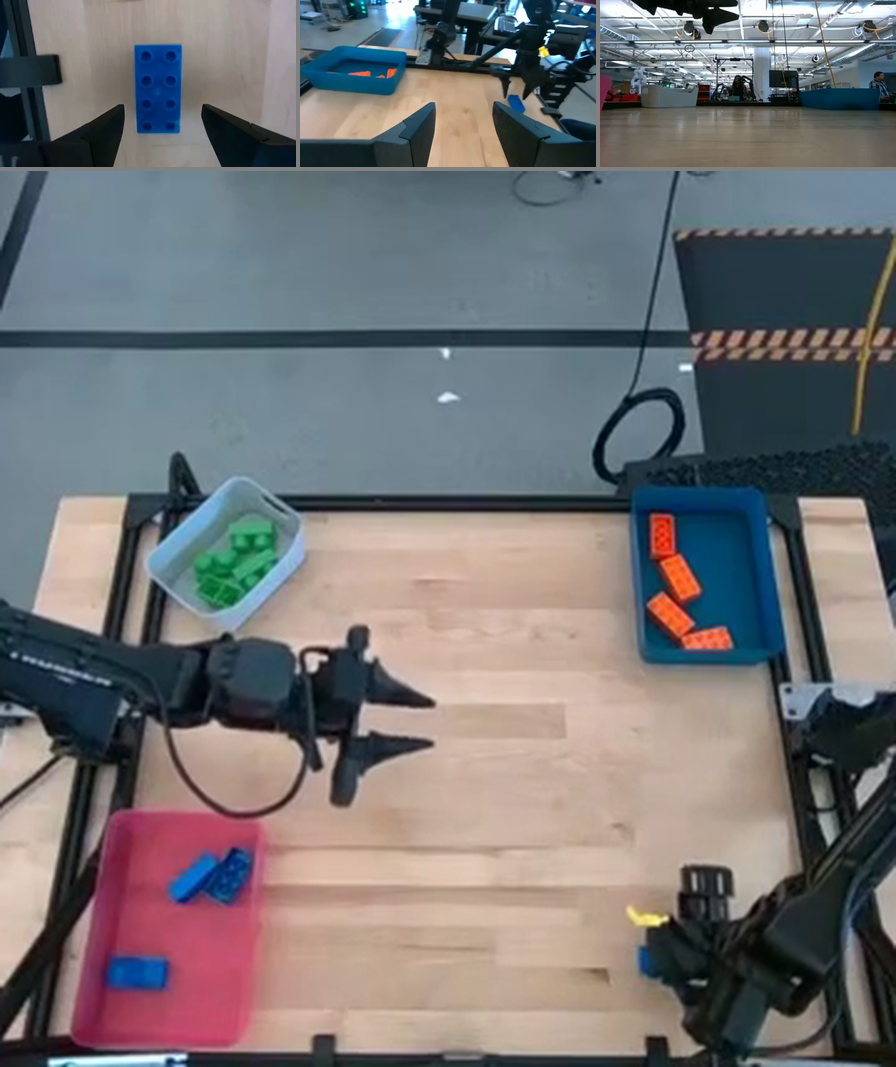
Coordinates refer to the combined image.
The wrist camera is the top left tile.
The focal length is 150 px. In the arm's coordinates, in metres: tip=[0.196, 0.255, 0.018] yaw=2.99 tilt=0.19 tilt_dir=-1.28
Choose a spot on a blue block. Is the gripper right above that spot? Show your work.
Blue block: at (157, 88)
Where the gripper would land: (163, 109)
Offset right in the picture ≈ -0.004 m
Offset up in the picture ≈ 0.016 m
Picture right, in the arm's axes = (cos(yaw), sin(yaw)) = (cos(2.99), sin(2.99)) = (-0.989, 0.151)
Picture up, in the arm's axes = (-sin(yaw), cos(yaw)) = (-0.151, -0.989)
Move = offset right · picture right + offset up · picture up = -0.004 · (-0.989, 0.151) + 0.016 · (-0.151, -0.989) = (0.002, -0.016) m
Target = tip + move = (0.196, 0.255) + (0.002, -0.016) = (0.198, 0.239) m
Length of the move = √(0.002² + (-0.016)²) = 0.016 m
Lined up (within 0.02 m)? 0.016 < 0.02, so yes
